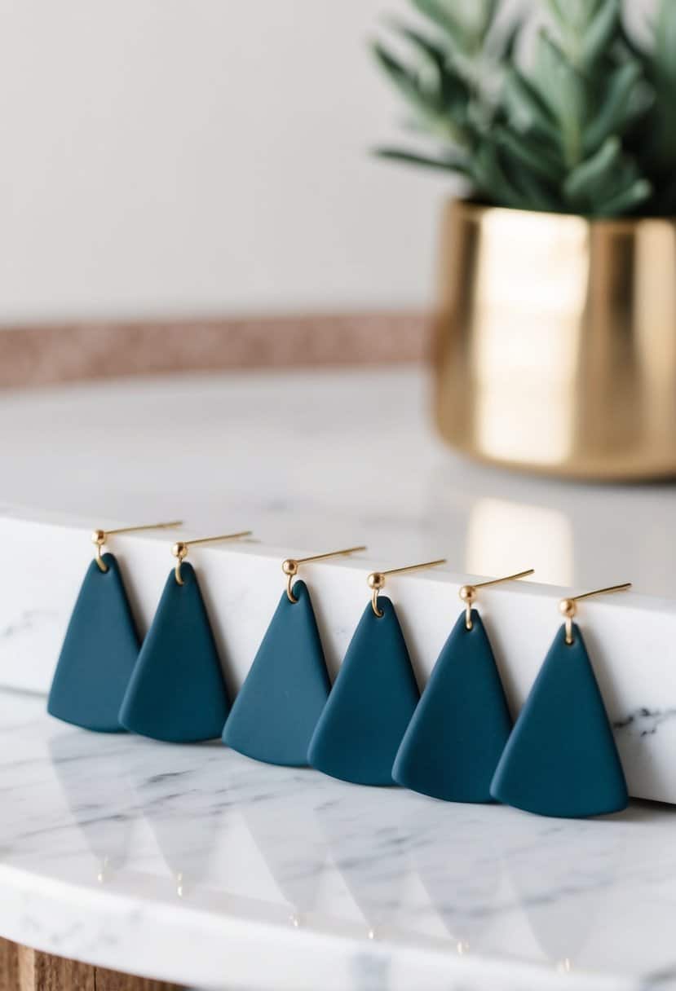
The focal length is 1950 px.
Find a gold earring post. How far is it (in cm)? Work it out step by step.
Pixel: (124, 529)
Edges: (96, 547), (182, 519)
Size in pixels = sqrt((182 - 96)^2 + (547 - 519)^2) = 90 px
True size: about 1.7 cm
Distance = focal length * true size / size in pixels = 1950 * 1.7 / 90 = 36.8 cm
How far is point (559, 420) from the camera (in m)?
0.415
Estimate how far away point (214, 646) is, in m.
0.357
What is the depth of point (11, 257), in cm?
54.2
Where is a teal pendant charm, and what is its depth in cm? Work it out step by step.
Pixel: (458, 723)
Edges: (440, 798), (478, 614)
Size in pixels = sqrt((478 - 440)^2 + (798 - 614)^2) = 188 px
True size: about 3.2 cm
Distance = focal length * true size / size in pixels = 1950 * 3.2 / 188 = 33.2 cm
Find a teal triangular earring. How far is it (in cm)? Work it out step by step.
Pixel: (564, 737)
Edges: (556, 816), (576, 596)
Size in pixels = sqrt((576 - 556)^2 + (816 - 596)^2) = 221 px
True size: about 3.7 cm
Distance = focal length * true size / size in pixels = 1950 * 3.7 / 221 = 32.6 cm
